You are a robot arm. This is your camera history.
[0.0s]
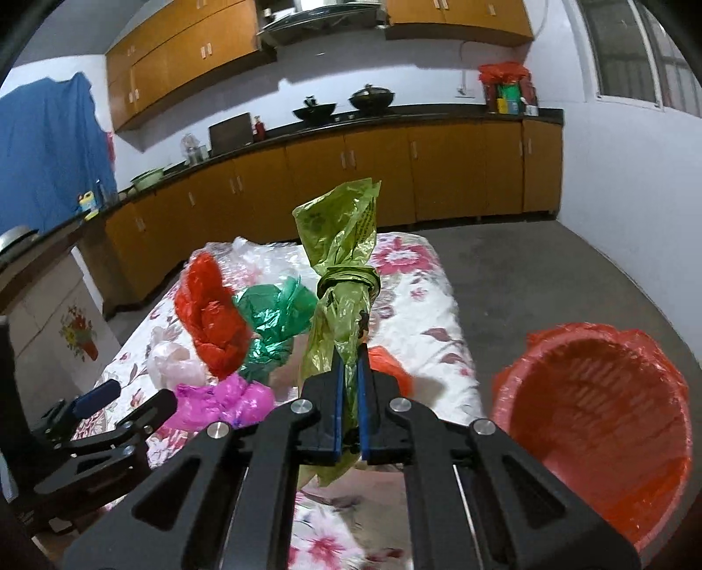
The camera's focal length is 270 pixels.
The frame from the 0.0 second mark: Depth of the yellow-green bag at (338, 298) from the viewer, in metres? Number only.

0.13

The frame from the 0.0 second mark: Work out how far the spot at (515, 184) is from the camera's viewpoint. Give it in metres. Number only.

1.49

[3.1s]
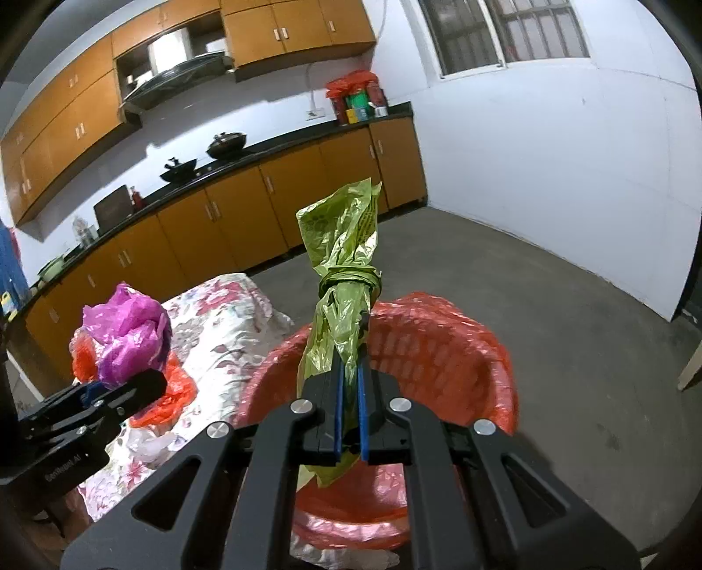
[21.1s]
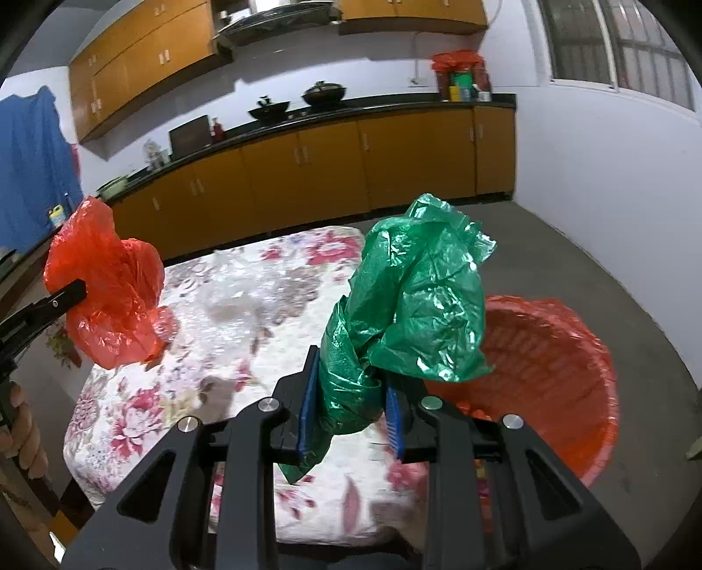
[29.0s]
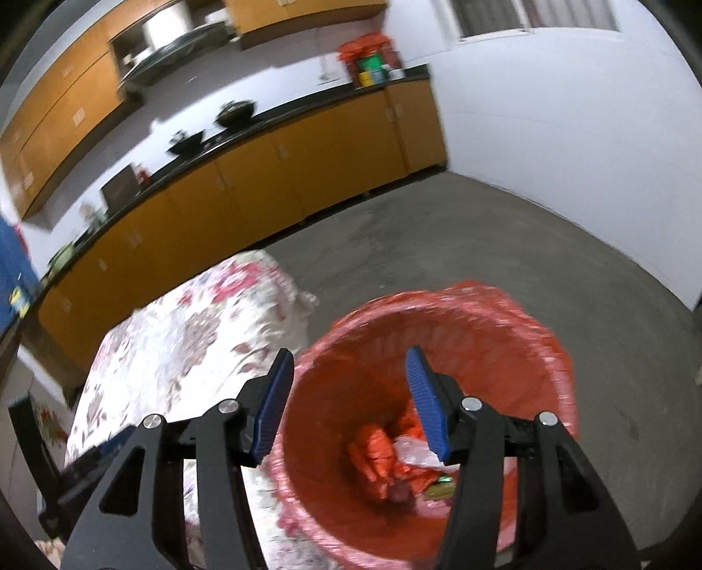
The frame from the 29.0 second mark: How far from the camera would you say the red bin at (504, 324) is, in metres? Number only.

0.24

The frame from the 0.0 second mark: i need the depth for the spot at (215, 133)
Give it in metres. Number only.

1.84

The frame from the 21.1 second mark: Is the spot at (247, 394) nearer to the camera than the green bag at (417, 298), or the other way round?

green bag at (417, 298)

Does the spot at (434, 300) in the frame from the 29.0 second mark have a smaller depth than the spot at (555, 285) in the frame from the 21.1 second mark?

Yes

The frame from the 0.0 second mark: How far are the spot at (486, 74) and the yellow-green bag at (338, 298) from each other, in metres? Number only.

2.34

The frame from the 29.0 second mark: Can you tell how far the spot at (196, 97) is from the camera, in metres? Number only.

1.46

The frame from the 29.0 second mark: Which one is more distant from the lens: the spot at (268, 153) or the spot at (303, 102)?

spot at (303, 102)

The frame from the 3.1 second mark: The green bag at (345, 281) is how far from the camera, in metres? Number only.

0.14

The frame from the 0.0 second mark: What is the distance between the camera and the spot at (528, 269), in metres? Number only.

1.19

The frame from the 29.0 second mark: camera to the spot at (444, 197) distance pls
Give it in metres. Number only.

1.58

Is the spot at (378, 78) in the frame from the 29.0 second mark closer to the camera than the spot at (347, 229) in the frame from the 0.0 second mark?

No

